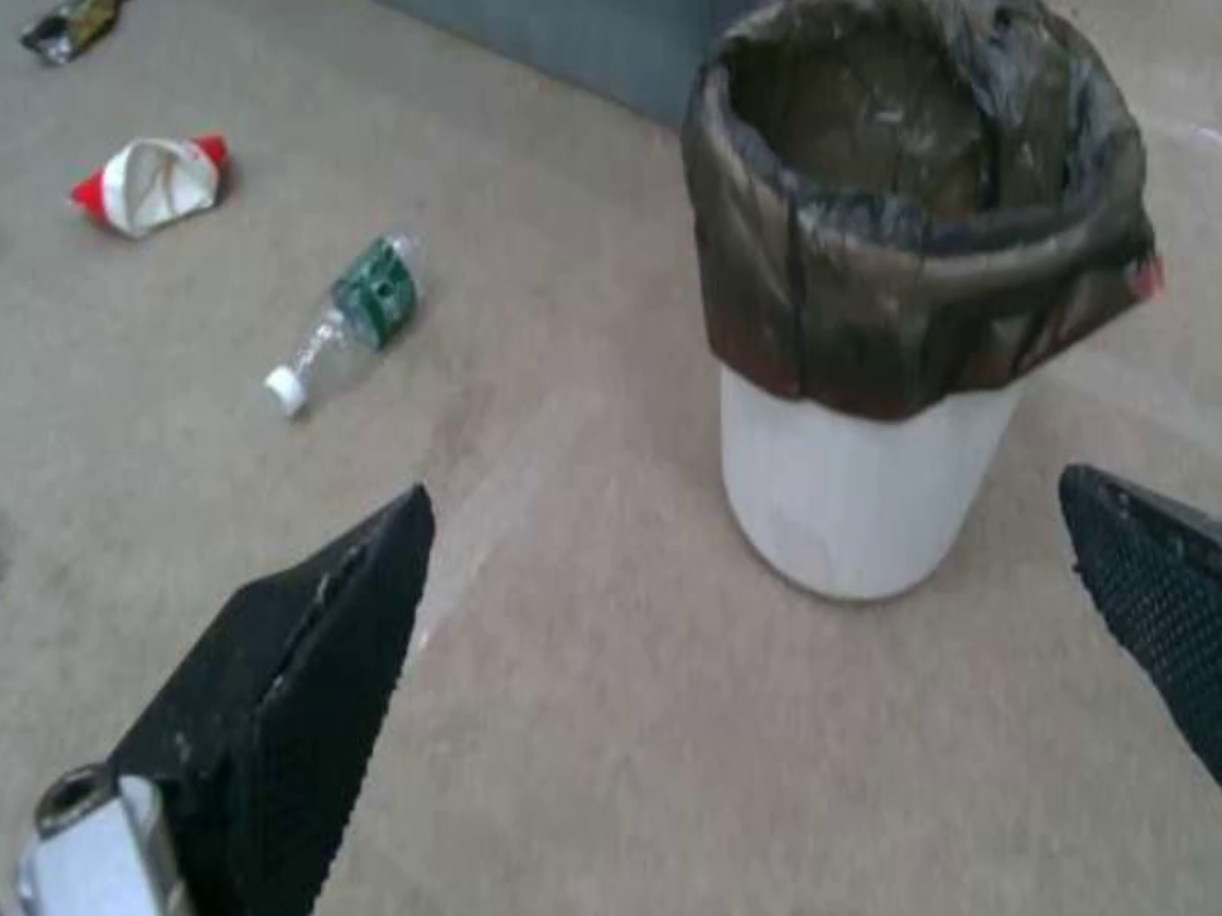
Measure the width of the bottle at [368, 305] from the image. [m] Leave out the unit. 0.063
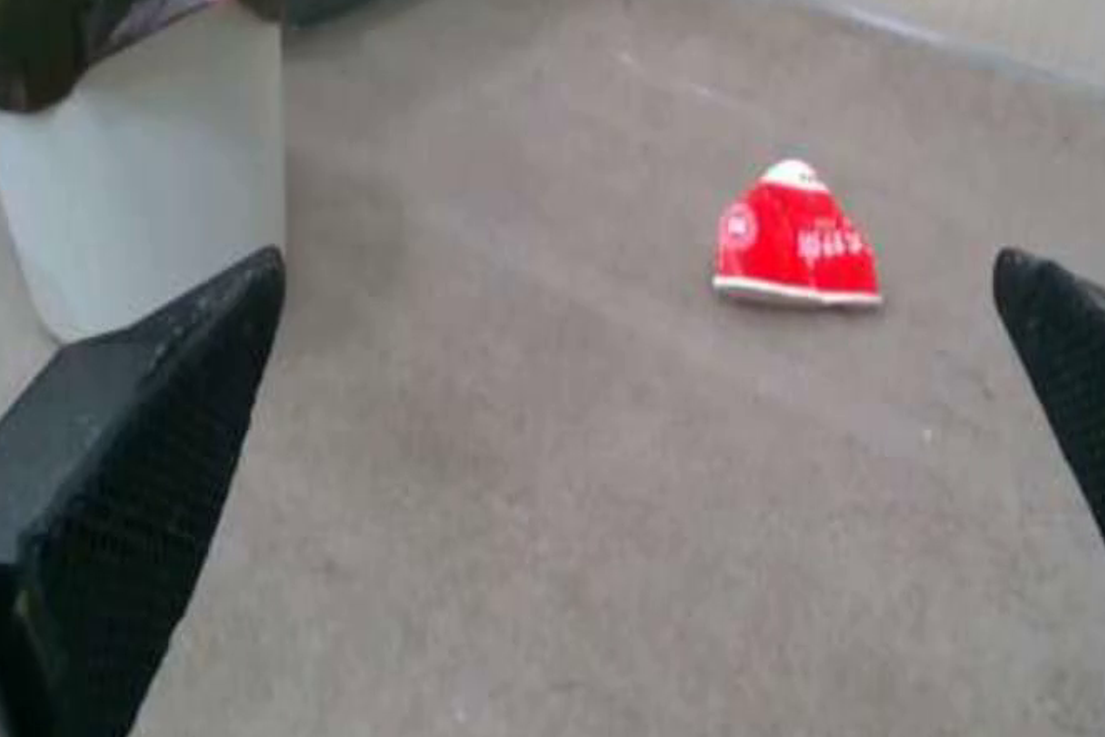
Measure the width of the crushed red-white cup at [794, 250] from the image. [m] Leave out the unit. 0.141
